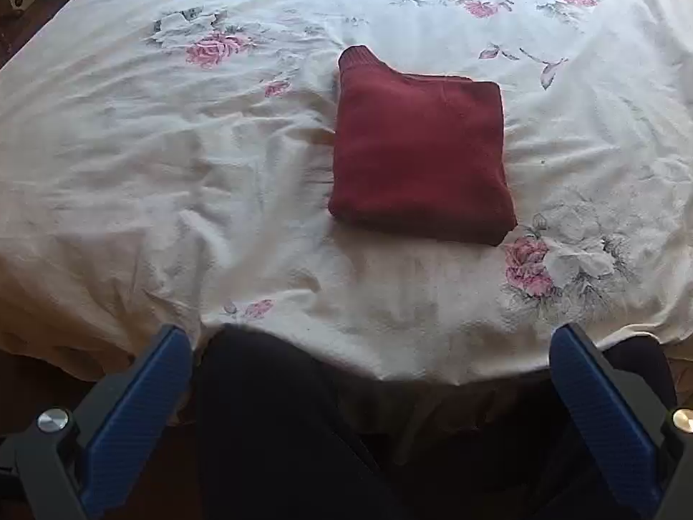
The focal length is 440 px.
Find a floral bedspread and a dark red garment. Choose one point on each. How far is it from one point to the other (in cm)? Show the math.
Floral bedspread: at (154, 183), depth ≈ 54.4 cm
Dark red garment: at (422, 155), depth ≈ 55.0 cm
Gap in the image plane ≈ 36.0 cm
Depth gap = 55.0 - 54.4 = 0.6 cm
Total distance = sqrt(gap in the image plane^2 + depth gap^2) = sqrt(36.0^2 + 0.6^2) = 36.0 cm
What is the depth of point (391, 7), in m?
0.894
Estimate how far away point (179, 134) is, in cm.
59.3
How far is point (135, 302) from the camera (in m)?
0.470
